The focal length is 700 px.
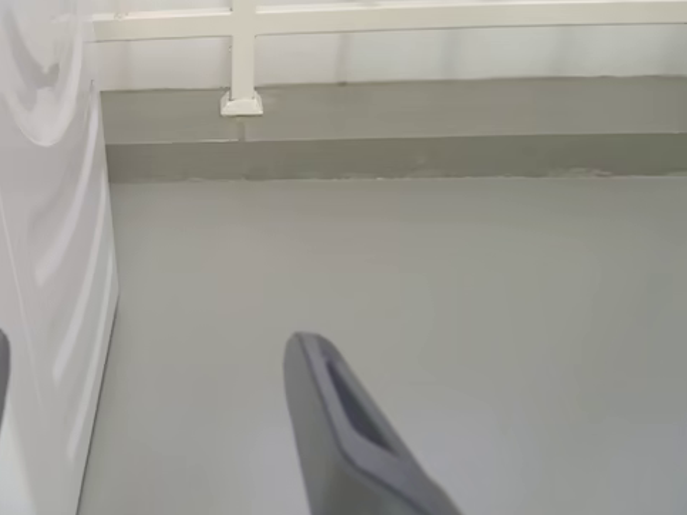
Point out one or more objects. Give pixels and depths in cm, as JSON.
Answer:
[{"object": "low grey kerb", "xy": [497, 140], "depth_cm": 117.2}, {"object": "white railing", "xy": [497, 12], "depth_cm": 117.3}]

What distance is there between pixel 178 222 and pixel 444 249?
1.174ft

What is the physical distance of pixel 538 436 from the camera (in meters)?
0.74

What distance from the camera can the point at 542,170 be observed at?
1.20 meters

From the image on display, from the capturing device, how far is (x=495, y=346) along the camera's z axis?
84.6 centimetres

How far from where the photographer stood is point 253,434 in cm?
69.3

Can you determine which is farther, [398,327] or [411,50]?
[411,50]

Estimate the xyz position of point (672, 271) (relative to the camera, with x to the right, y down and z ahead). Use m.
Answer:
(0.381, 0.015, 0.995)

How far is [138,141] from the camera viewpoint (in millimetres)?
1077

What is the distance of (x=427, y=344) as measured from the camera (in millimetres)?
835

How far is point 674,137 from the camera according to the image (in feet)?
3.94

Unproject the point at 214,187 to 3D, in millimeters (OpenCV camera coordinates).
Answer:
(-196, -109, 1094)

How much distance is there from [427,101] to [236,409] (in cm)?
73.2

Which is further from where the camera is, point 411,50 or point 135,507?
point 411,50

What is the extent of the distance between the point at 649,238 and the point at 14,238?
87.7 cm

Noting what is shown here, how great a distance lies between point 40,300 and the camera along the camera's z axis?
1.493 ft

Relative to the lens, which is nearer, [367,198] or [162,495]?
[162,495]

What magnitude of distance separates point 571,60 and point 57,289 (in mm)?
1099
